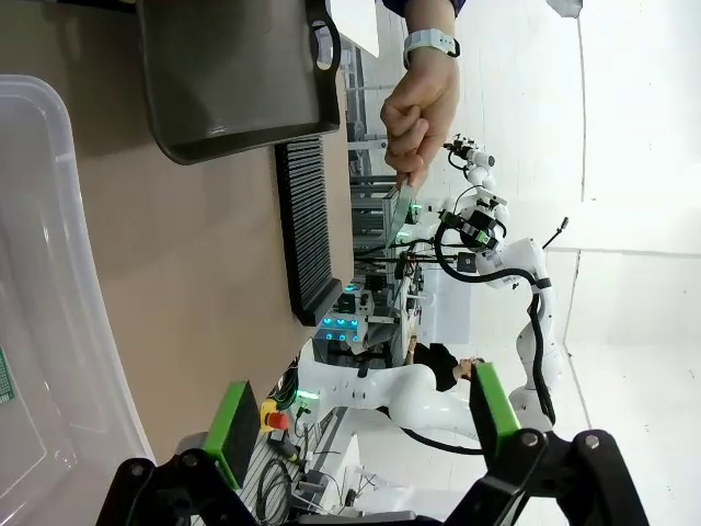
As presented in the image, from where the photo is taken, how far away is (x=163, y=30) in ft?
1.00

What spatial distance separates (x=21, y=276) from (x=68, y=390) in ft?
0.32

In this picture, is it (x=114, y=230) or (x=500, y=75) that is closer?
(x=114, y=230)

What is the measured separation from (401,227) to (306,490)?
1.91m

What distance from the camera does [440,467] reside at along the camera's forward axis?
3.34 meters

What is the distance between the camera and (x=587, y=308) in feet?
14.71

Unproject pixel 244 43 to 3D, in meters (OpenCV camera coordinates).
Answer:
(-0.131, -0.280, 0.426)

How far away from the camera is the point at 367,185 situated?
3.09 metres

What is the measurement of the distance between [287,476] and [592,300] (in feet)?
15.45

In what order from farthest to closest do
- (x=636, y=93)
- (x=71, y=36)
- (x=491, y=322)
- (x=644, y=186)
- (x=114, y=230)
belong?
1. (x=491, y=322)
2. (x=644, y=186)
3. (x=636, y=93)
4. (x=114, y=230)
5. (x=71, y=36)

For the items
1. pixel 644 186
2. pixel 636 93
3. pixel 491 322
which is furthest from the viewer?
pixel 491 322

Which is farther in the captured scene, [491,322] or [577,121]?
[491,322]

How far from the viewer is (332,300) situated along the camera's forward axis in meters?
0.87

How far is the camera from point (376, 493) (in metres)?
1.29

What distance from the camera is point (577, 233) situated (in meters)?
4.19

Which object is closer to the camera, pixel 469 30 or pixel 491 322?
pixel 469 30

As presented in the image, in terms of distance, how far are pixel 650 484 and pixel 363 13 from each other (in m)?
4.11

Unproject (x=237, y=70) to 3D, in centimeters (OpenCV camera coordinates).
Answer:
(-13.5, -23.7, 42.2)

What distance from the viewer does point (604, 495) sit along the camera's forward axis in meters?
0.08

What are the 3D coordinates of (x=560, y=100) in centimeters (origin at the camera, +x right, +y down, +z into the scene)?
(231.5, -186.2, 368.6)

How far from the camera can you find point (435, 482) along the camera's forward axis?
3.19 metres

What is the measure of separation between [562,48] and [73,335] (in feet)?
15.64

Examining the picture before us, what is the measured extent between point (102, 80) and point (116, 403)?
0.29m
